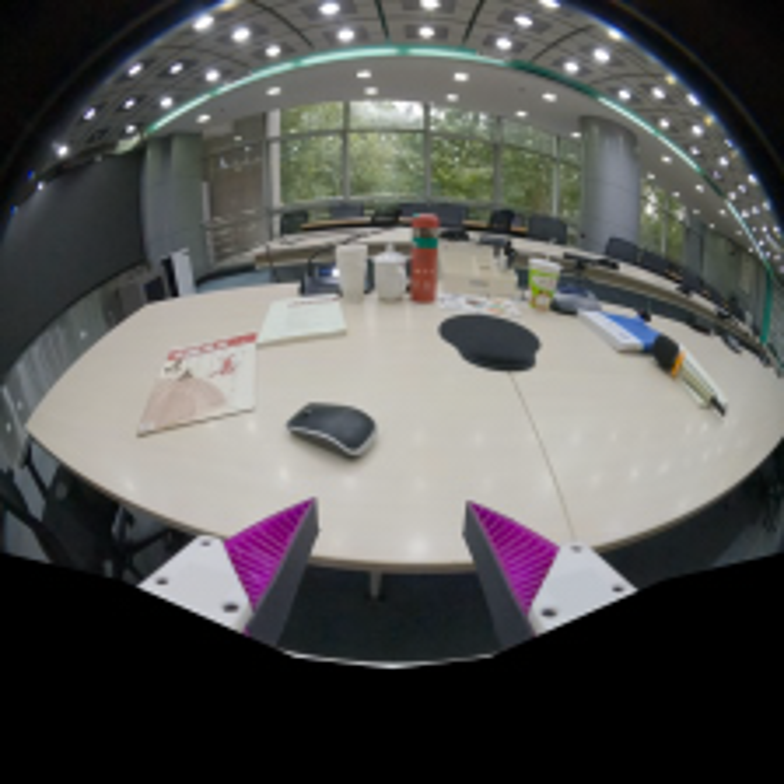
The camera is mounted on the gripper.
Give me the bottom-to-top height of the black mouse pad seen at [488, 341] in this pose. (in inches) It's 0.6 in tall.
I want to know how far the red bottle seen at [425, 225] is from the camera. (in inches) The camera is 25.3 in from the red bottle seen at [425, 225].
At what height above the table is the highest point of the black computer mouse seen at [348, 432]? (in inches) It reaches 0.9 in.
